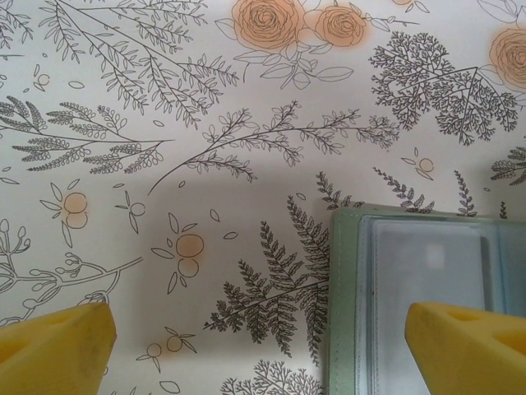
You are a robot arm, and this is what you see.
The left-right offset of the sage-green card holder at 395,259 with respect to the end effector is 5.6 centimetres right.
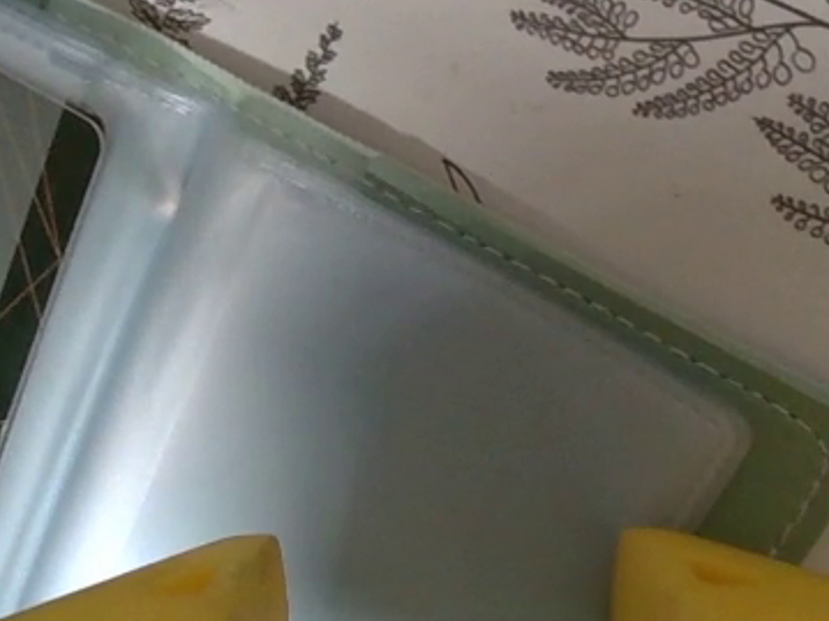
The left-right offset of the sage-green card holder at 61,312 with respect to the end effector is 4.5 centimetres left.
